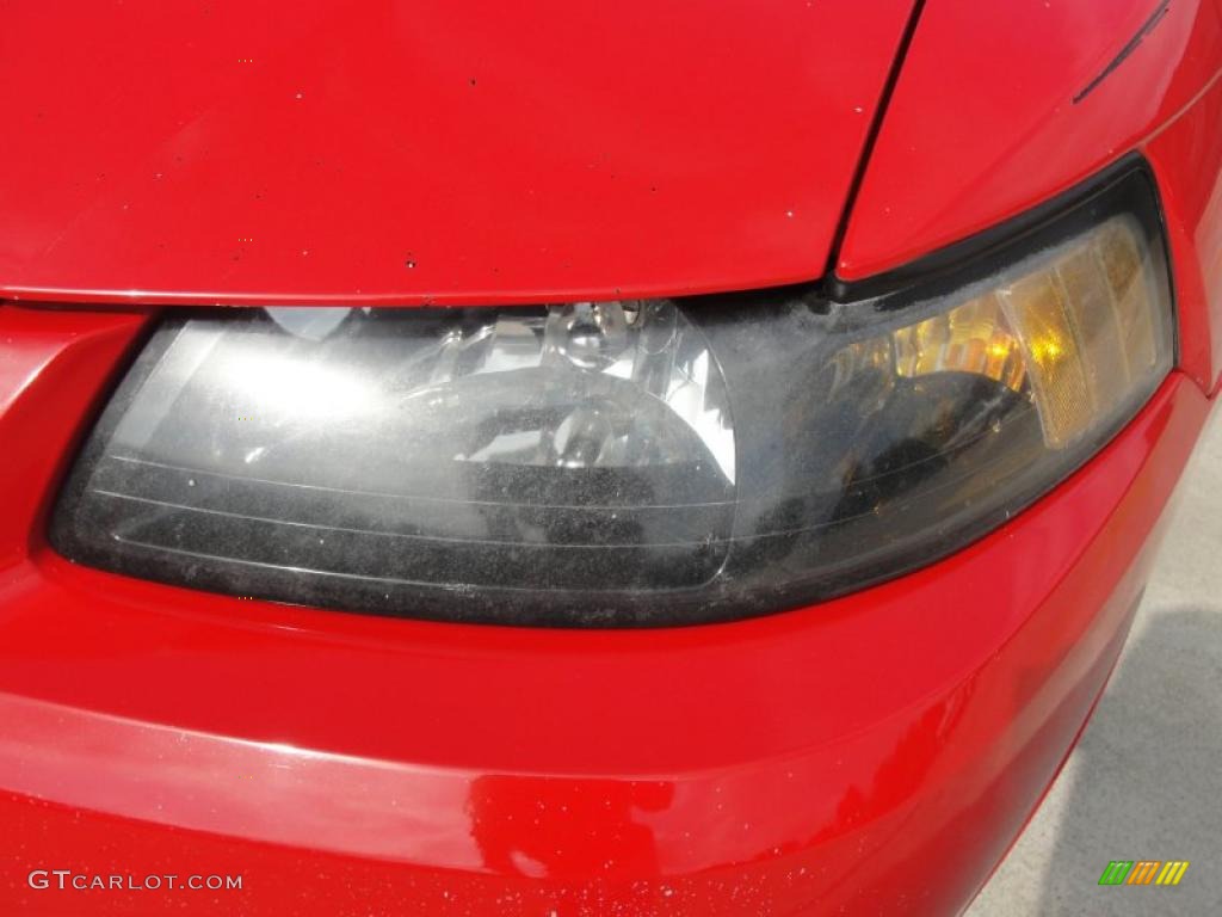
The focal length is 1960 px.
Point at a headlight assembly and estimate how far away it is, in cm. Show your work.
Location: (624, 431)
Edges: (60, 509), (1172, 355)
Span in pixels = √((1172 − 60)² + (509 − 355)²) = 1123 px
True span ≈ 49.0 cm
Distance = focal length × true span / span in pixels = 1960 × 49.0 / 1123 = 85.5 cm
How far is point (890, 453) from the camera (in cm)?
86.2
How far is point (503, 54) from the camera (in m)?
0.893
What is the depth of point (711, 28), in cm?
90.7
